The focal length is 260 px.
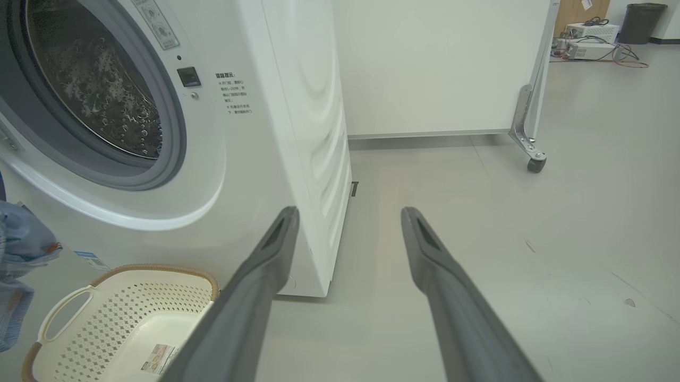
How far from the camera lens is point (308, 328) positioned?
21.67 inches

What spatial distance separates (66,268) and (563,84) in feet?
8.54

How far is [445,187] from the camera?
874 mm

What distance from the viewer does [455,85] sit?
3.002ft

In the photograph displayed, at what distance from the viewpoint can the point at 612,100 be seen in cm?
127.8

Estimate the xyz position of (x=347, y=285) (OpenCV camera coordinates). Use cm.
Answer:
(2.4, 17.4, 62.2)

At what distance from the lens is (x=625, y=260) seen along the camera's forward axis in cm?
55.7

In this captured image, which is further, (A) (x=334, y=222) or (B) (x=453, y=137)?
(B) (x=453, y=137)

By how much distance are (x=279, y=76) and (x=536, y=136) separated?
46.79 inches

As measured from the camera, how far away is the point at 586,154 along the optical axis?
910mm

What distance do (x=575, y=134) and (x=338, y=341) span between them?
4.126 feet

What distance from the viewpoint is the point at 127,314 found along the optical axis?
0.57m

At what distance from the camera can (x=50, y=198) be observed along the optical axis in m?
0.48

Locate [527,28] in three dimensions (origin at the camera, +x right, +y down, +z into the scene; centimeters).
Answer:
(59.3, -57.9, 76.9)

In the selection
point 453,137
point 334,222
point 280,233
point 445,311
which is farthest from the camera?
point 453,137

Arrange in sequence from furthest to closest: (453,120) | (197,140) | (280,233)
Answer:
(453,120), (197,140), (280,233)

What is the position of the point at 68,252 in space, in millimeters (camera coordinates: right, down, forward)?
(-892, 128, 830)

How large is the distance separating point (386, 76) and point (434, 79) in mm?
170

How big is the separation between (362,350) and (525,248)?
0.47 metres

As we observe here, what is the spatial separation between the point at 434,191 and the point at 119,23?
828mm

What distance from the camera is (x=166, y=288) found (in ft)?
1.84

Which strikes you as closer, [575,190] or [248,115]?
[248,115]

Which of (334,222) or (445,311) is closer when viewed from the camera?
(445,311)
